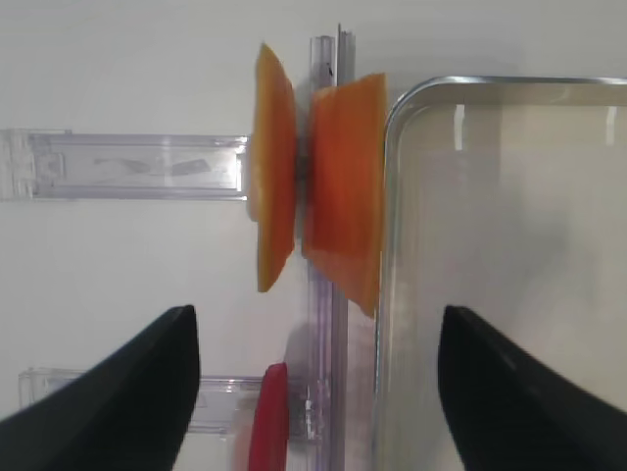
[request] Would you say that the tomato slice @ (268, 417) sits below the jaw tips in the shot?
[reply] yes
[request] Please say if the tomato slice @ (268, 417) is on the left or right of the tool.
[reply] left
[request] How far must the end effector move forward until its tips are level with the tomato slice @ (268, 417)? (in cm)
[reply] 6.9
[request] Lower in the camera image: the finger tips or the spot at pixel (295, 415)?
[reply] the spot at pixel (295, 415)
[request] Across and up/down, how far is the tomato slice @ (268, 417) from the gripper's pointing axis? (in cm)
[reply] 2.1 left, 9.6 down
